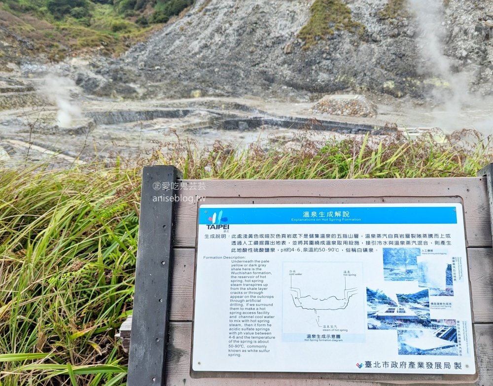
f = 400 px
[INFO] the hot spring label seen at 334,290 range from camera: 85.2 cm.
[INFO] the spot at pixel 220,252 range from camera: 89.0 cm.
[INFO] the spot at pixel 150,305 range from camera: 85.5 cm.
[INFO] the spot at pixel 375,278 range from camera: 85.5 cm.
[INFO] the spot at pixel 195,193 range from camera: 93.3 cm.
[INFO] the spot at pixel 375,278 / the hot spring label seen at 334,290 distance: 9.4 cm.
